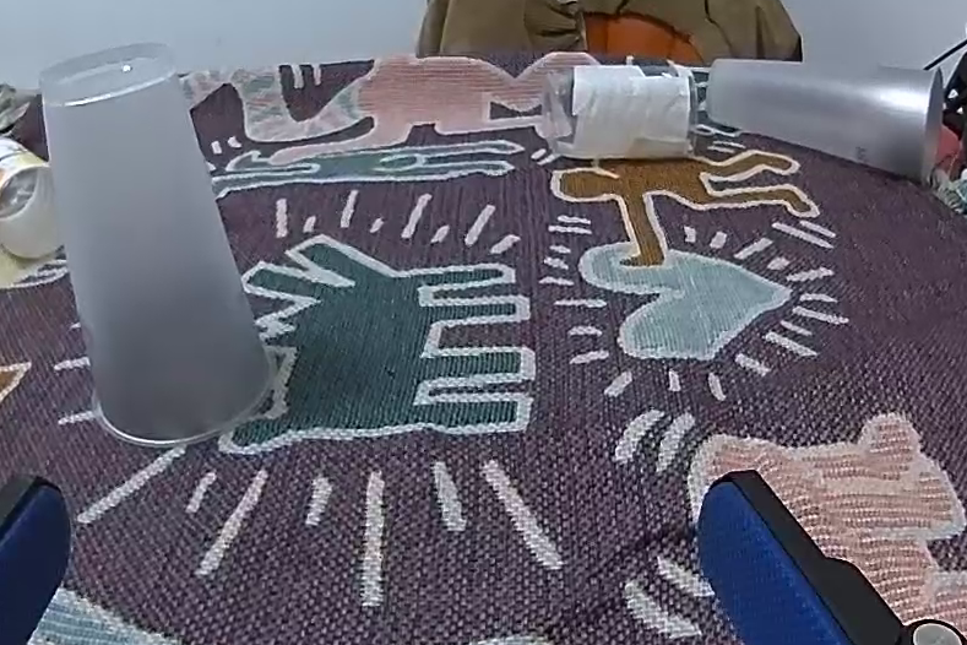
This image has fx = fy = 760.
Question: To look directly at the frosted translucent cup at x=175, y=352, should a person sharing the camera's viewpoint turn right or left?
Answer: Left

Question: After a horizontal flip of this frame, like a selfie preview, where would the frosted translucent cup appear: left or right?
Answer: Right

